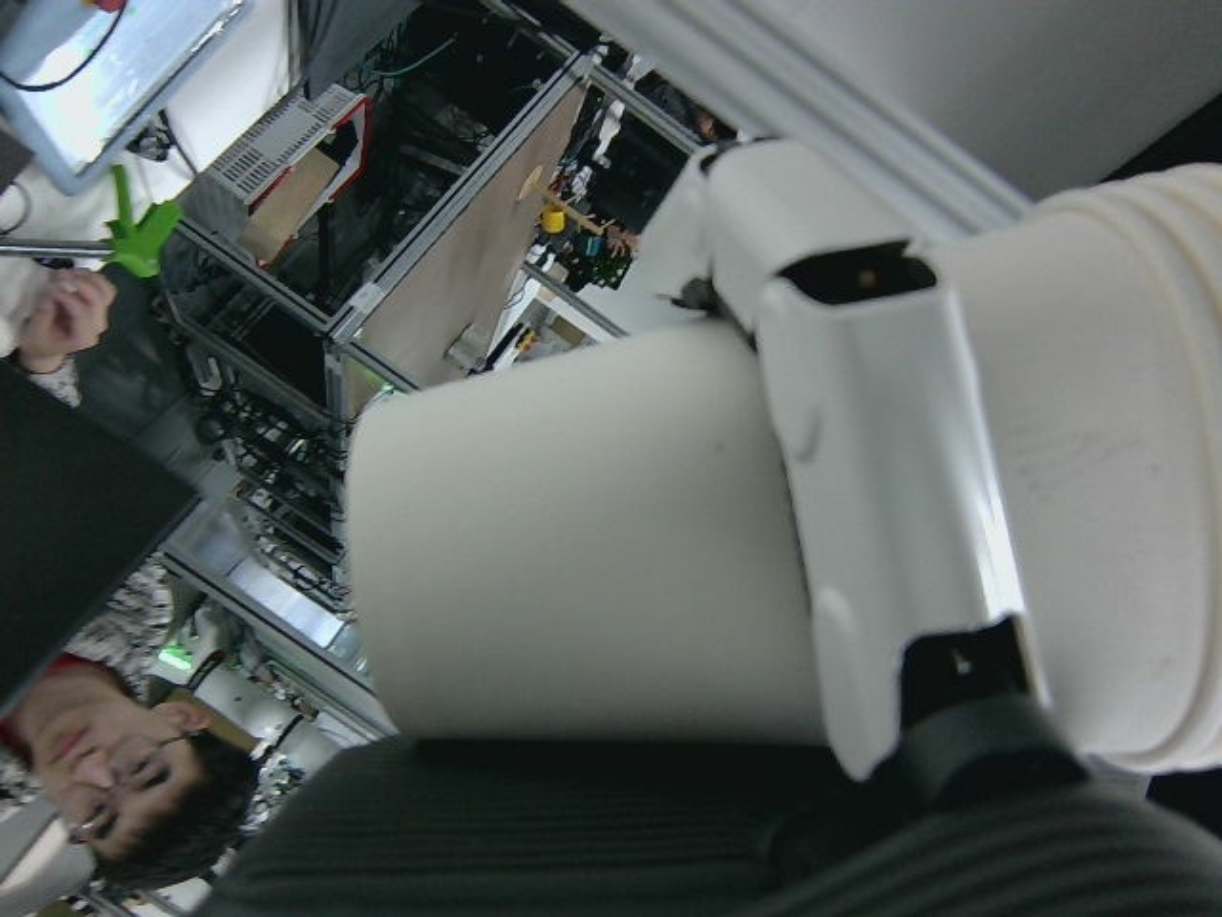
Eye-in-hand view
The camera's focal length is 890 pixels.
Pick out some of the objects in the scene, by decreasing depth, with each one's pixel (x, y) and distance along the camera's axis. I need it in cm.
- green plastic tool: [134, 245], 96.5 cm
- black flat panel: [81, 507], 50.2 cm

